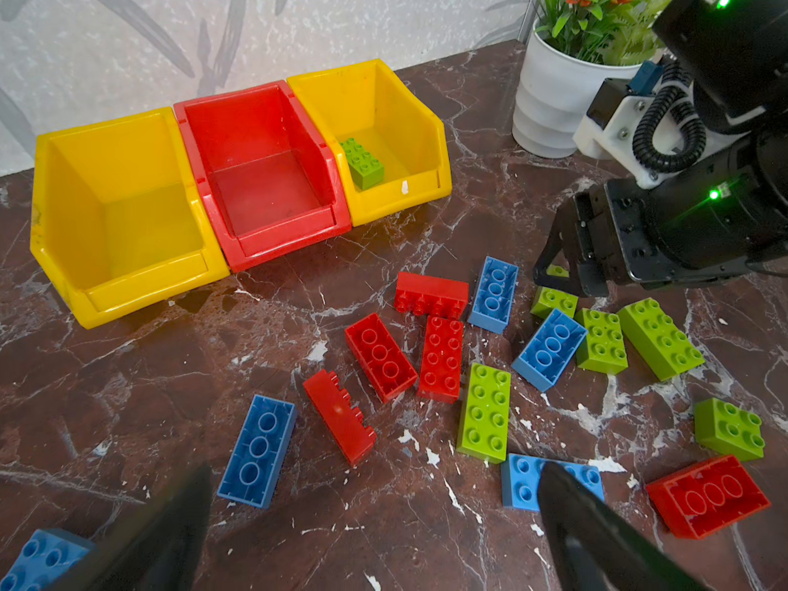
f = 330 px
What's the planar correction from the current tool axis to the white plant pot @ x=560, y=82? No need to be exact. Move 20 centimetres right and 12 centimetres up to align with the white plant pot.
Is the gripper going to be short of the yellow bin @ x=124, y=245 even after moving 39 centimetres in the direction it points? True or false? False.
Right or left: which way to slide the gripper toward the blue lego @ x=248, y=483? Left, no doubt.
How far does the yellow bin @ x=124, y=245 sit to either side of the jaws? No need to be exact. From here, 26 centimetres left.
Give the along-axis distance from the fingertip plane to the blue lego @ x=248, y=483. No need to be exact. 8 centimetres or so.
